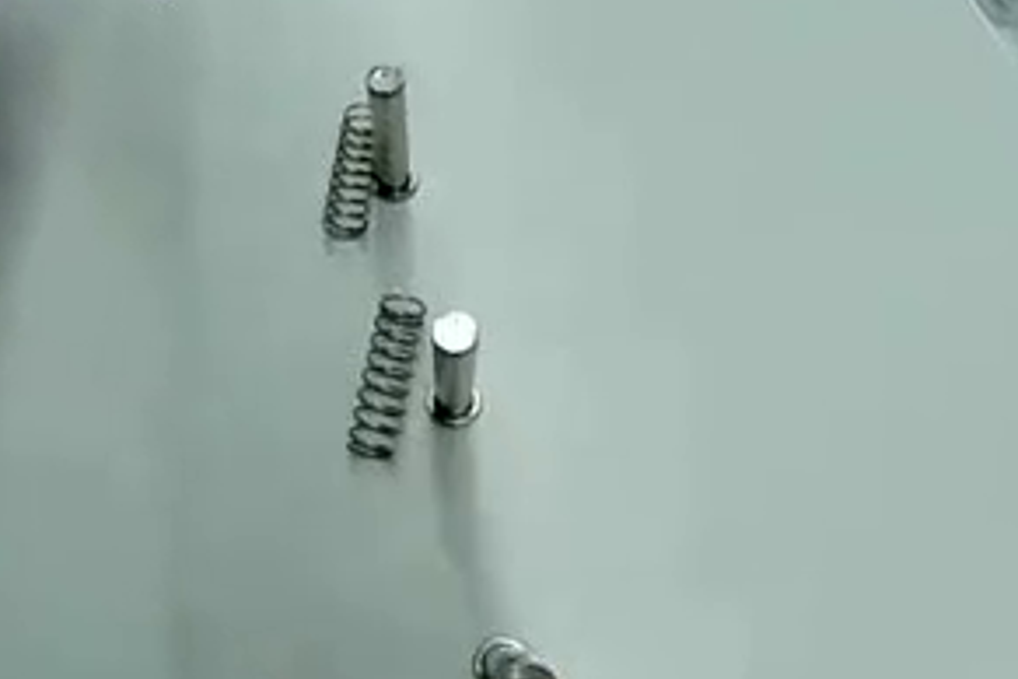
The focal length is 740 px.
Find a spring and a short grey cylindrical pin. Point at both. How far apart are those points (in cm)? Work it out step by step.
Spring: pixel (393, 344), depth ≈ 23.9 cm
Short grey cylindrical pin: pixel (386, 85), depth ≈ 20.8 cm
Difference across the image ≈ 7.7 cm
Depth difference = 23.9 − 20.8 = 3.1 cm
Distance = √(difference across the image² + depth difference²) = √(7.7² + 3.1²) = 8.3 cm
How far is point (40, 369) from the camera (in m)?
0.222
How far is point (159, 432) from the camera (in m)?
0.220
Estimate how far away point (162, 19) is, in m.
0.284
